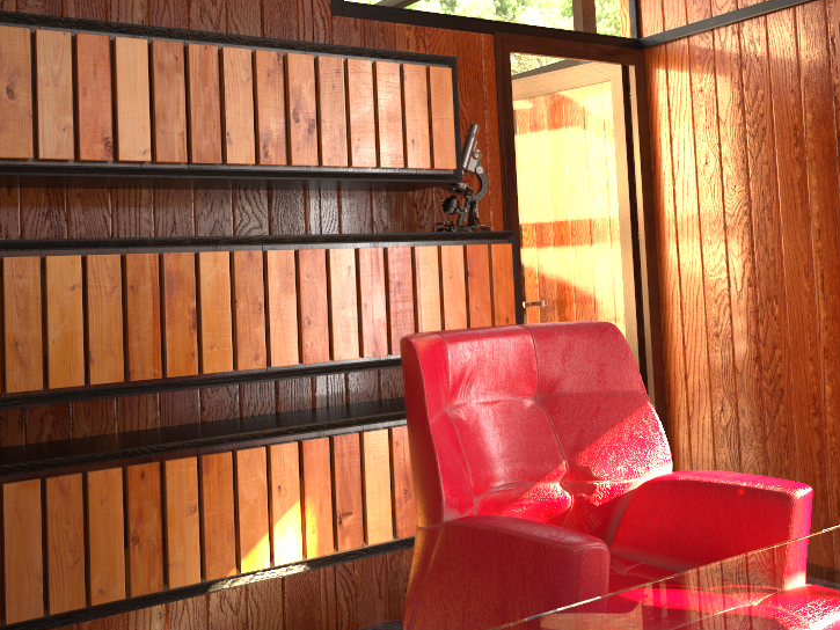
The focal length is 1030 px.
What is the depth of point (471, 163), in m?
3.199
